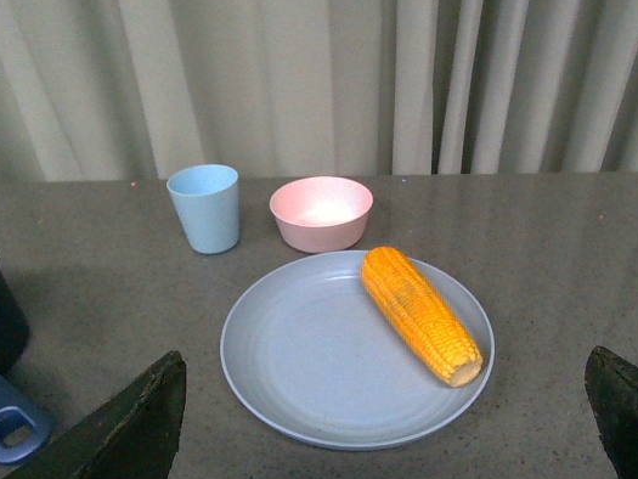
1. From this vantage point, how far off is the corn at [419, 313]?
Estimated at 39.1 centimetres.
2. I need the actual distance from the plate at [309, 364] to the corn at [419, 313], not the on-screen one.
I get 10.2 centimetres.
3. At what distance from the camera does the plate at [309, 364] appear?
40.4 centimetres or so.
4. Point [181, 343] — depth?
Approximately 44.0 centimetres.
5. From the camera, how far is point [139, 199]?
Estimated at 68.9 centimetres.
6. what is distance between point [146, 434] and point [139, 199]
They're about 65.2 centimetres apart.
